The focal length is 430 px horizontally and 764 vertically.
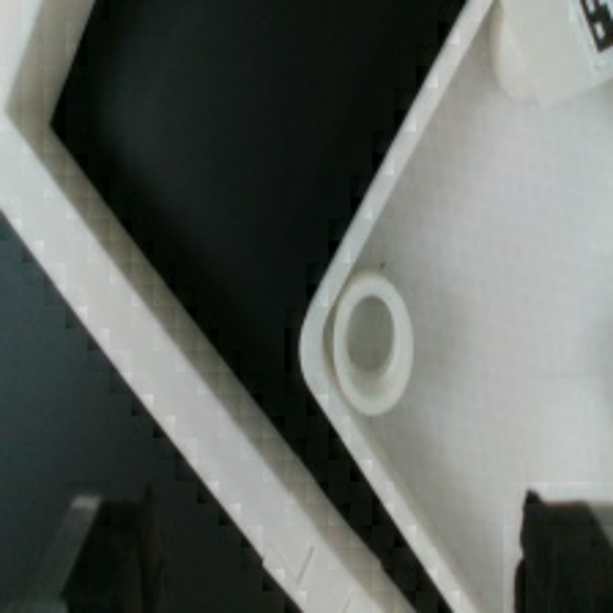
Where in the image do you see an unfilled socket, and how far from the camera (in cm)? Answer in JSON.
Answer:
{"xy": [370, 340], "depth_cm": 20.5}

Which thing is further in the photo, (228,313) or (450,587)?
(228,313)

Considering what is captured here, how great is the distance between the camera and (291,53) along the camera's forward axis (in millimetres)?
202

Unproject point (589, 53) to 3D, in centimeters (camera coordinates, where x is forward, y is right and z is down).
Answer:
(13.6, 8.8, -4.4)

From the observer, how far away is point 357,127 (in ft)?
0.664

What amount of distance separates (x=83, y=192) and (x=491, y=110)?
0.617 ft

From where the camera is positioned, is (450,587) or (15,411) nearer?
(450,587)

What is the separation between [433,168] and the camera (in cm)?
19.9

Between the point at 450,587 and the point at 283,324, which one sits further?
the point at 283,324

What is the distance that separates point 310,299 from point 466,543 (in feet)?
0.325

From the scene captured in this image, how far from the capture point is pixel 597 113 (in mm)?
193

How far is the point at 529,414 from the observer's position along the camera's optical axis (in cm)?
20.3

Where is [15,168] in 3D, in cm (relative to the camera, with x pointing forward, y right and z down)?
(18.7, -12.8, -3.2)

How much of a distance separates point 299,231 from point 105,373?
4.15 inches

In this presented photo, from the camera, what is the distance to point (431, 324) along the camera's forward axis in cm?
20.3

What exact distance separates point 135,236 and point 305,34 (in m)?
0.099

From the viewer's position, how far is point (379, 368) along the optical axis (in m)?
0.205

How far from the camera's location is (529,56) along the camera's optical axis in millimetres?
165
